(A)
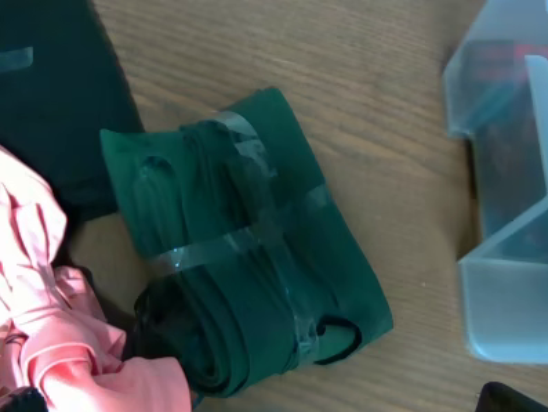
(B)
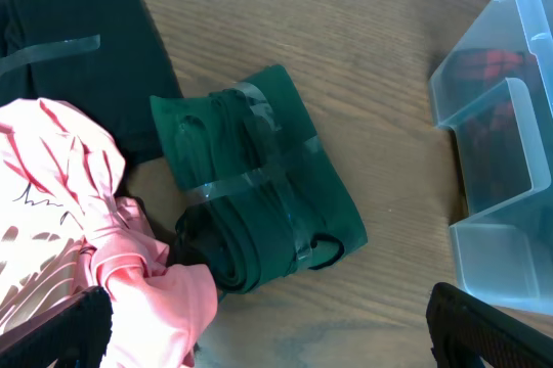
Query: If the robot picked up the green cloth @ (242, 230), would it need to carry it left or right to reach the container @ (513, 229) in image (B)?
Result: right
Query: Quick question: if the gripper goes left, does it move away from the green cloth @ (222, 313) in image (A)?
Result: no
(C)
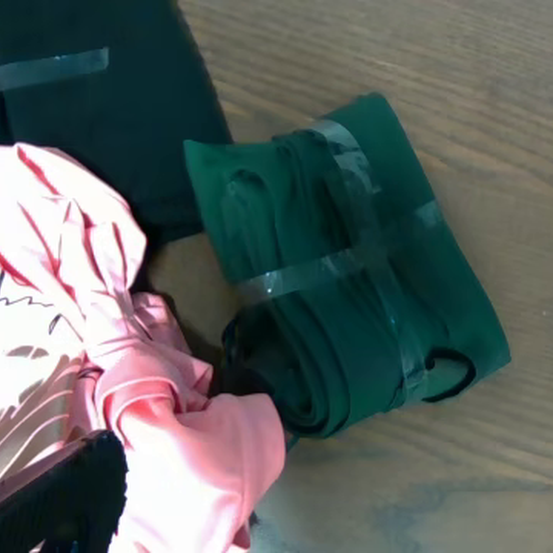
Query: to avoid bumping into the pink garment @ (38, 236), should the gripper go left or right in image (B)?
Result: right
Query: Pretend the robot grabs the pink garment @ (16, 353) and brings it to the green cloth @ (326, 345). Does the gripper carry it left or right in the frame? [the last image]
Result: right
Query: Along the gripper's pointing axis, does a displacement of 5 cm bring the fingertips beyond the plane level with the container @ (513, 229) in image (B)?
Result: no
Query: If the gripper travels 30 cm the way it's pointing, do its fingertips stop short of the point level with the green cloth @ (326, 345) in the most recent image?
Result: no
